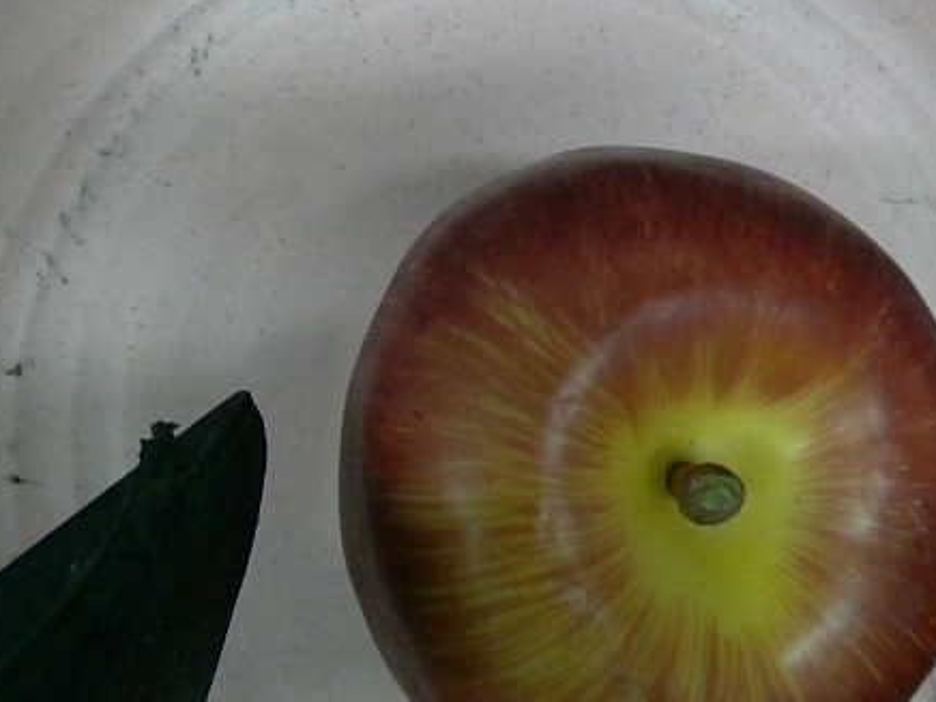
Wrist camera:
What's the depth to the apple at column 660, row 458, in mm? About 83 millimetres.
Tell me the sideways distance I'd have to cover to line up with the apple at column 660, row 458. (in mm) Right 2 millimetres.
